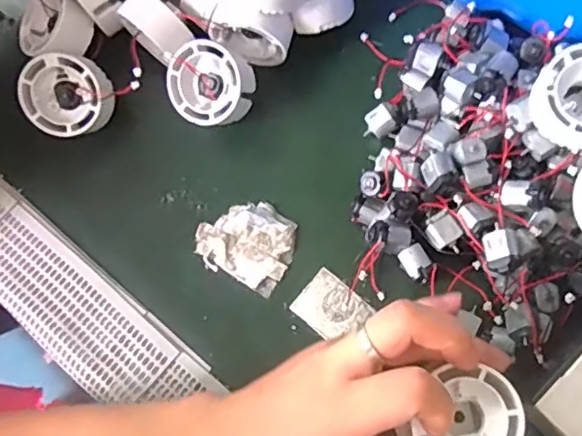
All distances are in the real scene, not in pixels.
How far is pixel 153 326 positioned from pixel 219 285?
0.167 feet

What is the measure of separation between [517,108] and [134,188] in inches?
10.77

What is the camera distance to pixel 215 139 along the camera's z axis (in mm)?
427

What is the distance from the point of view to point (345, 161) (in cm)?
39.4

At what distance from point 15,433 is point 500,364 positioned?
0.272 meters

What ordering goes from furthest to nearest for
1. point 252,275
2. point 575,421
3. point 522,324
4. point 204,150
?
point 204,150
point 252,275
point 522,324
point 575,421

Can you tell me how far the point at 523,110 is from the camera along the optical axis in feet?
1.059

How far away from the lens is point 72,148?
442 millimetres

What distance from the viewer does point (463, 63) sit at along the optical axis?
36.1 cm

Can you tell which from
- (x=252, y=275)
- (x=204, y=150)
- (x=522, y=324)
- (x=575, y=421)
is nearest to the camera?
(x=575, y=421)

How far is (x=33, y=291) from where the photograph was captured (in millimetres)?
412

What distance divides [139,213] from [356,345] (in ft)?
0.736

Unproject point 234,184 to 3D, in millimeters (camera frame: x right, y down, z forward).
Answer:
(-38, -23, 412)

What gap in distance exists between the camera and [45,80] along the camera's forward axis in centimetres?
41.6

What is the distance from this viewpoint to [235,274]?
387 mm

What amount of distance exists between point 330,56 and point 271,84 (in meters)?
0.049

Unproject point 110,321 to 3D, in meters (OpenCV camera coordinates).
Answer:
(-0.118, 0.070, 0.394)

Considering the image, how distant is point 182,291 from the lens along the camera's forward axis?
39.2 centimetres

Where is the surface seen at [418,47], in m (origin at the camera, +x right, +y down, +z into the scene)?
(0.085, -0.112, 0.366)

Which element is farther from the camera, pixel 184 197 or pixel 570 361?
pixel 184 197

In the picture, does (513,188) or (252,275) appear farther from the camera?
(252,275)

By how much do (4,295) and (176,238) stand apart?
0.410 feet

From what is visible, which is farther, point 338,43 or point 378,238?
point 338,43
